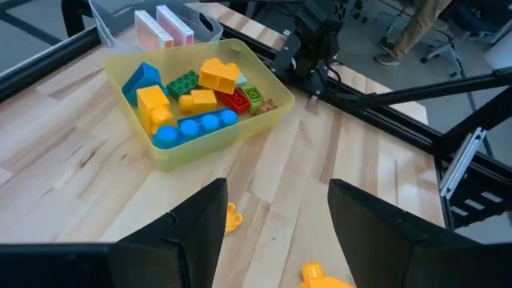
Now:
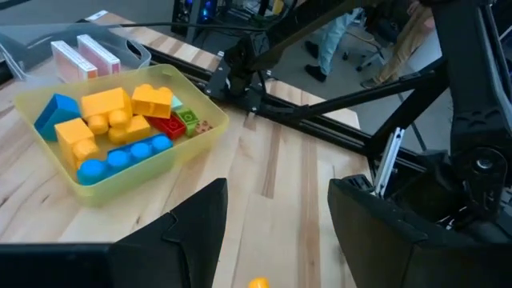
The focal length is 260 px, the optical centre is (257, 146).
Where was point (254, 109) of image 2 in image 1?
[317, 92]
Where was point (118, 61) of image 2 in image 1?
[192, 32]
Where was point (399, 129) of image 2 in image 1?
[480, 129]
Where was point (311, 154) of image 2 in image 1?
[373, 146]
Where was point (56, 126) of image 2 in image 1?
[138, 90]
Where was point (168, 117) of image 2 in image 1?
[231, 92]
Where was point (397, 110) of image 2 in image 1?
[481, 108]
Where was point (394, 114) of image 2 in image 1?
[476, 112]
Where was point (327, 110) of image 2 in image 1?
[394, 101]
